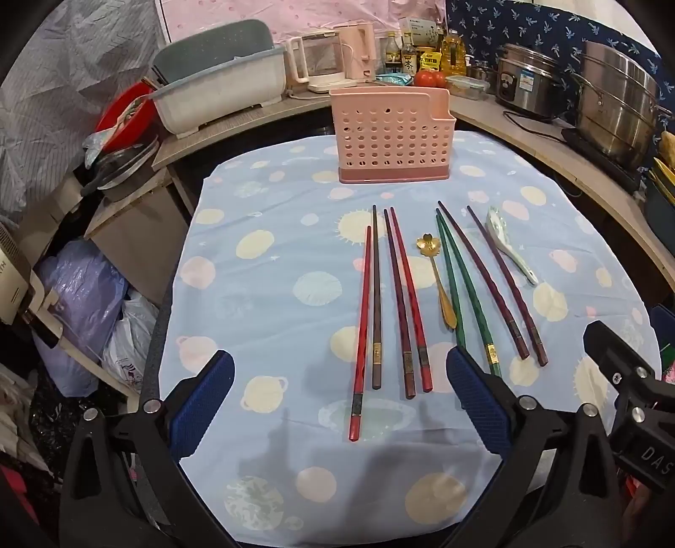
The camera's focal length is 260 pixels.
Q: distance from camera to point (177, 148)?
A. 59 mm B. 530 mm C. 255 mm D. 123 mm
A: B. 530 mm
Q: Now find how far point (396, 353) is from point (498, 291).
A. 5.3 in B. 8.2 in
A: A. 5.3 in
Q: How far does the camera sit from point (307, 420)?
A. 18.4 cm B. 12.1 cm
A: A. 18.4 cm
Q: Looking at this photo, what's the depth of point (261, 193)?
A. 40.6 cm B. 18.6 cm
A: A. 40.6 cm
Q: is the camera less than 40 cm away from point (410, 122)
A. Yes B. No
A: A. Yes
